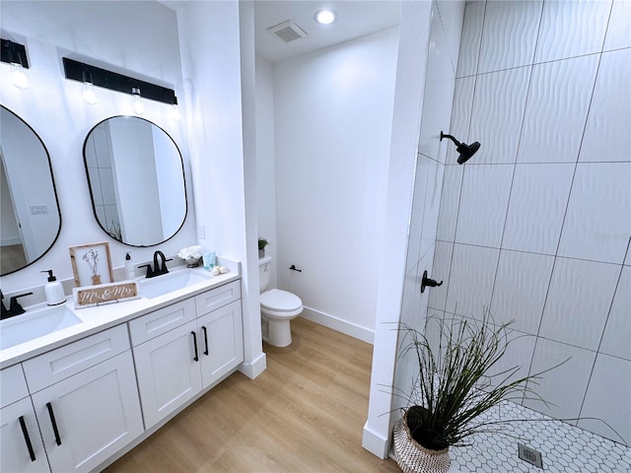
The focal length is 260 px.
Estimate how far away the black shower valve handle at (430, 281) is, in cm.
146.4
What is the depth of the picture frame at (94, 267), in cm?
151.9
